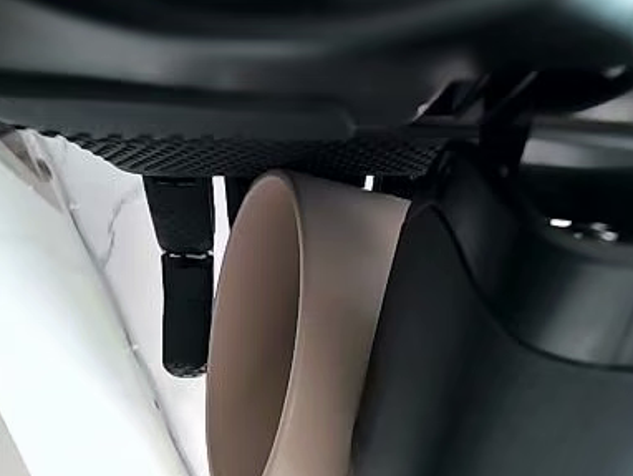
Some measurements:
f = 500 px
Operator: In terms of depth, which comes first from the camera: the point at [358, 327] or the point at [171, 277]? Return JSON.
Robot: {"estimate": "point at [358, 327]"}
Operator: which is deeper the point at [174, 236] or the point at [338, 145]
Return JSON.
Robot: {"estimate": "point at [174, 236]"}
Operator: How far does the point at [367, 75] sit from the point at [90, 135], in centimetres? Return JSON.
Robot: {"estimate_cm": 4.0}
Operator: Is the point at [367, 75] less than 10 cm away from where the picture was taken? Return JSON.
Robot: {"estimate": true}
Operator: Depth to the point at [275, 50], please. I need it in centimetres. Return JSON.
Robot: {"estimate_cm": 4.9}
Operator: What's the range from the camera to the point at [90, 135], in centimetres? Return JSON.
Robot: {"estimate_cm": 6.9}
